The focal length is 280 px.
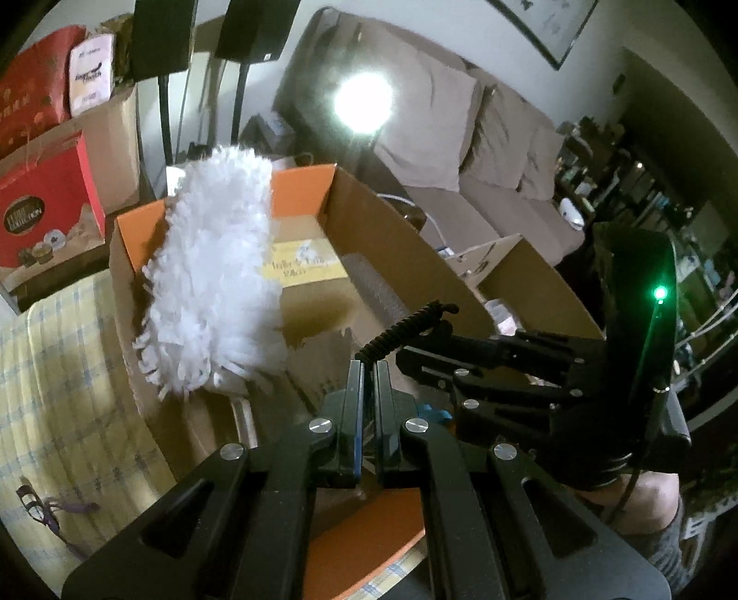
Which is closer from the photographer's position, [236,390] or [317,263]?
[236,390]

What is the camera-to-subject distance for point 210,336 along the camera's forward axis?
146mm

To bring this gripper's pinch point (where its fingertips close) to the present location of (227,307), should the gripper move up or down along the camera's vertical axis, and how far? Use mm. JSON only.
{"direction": "up", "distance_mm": 29}

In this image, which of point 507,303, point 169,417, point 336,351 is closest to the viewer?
point 169,417

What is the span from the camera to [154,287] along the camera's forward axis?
0.141 m

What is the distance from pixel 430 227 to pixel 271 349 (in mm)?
498

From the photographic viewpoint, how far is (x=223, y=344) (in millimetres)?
149

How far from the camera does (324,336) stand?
0.203m

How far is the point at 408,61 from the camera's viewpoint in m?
0.653

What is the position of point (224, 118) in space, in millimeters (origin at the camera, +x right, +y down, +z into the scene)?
(-488, -615, 749)

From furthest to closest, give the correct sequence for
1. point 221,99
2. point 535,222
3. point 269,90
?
point 535,222 > point 269,90 > point 221,99

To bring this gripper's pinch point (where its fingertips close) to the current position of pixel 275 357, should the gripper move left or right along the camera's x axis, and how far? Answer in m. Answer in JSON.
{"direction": "left", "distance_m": 0.056}

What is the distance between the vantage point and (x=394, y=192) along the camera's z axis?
20.45 inches

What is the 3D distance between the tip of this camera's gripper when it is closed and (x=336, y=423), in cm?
4.8

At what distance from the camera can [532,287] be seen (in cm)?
45.9

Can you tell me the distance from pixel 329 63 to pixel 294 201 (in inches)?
27.93

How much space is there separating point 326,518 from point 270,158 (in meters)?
0.743

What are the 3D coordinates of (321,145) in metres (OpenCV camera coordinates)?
(-0.109, -0.368, 0.612)

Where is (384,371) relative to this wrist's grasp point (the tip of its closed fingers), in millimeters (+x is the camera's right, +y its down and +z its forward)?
(7, -5, -19)

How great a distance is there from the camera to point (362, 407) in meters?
0.090

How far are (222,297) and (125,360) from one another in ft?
0.237

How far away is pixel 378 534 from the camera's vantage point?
13.2 centimetres

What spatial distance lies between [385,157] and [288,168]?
292 mm

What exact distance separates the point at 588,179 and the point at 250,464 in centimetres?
277.6

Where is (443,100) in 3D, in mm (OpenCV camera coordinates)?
(268, -688, 799)

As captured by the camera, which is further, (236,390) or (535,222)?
(535,222)

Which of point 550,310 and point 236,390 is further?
point 550,310
